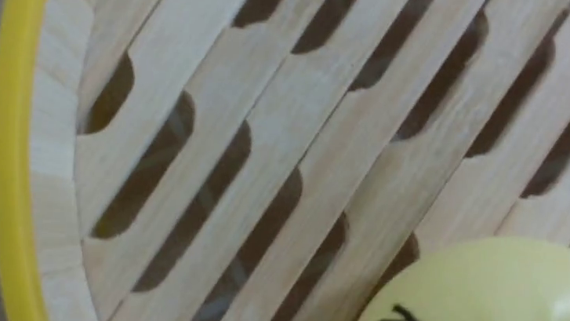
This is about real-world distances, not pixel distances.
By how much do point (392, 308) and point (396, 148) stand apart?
4.4cm

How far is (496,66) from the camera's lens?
0.152 meters

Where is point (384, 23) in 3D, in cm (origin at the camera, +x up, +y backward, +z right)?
(2.8, -15.1, 2.0)

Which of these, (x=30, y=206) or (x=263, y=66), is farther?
(x=263, y=66)

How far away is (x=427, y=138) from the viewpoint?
0.150m

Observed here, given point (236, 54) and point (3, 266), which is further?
point (236, 54)

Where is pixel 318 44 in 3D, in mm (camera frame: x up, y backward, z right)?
(24, -149, 7)

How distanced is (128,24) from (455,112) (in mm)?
69

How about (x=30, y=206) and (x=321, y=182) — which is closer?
(x=30, y=206)

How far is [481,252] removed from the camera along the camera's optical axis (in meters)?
0.118

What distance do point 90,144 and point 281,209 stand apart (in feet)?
0.133

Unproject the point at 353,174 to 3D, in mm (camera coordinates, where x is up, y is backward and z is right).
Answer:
(-3, -148, 14)

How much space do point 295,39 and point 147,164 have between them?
0.040 m

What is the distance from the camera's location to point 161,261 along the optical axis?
14.3 centimetres

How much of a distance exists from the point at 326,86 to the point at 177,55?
0.103ft

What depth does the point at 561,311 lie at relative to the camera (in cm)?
11.0

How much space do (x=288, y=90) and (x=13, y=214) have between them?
6.5 cm

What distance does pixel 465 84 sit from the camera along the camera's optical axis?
151mm

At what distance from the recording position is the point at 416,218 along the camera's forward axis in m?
0.148

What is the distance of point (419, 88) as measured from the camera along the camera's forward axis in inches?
5.92

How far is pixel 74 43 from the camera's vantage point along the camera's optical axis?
4.80 inches
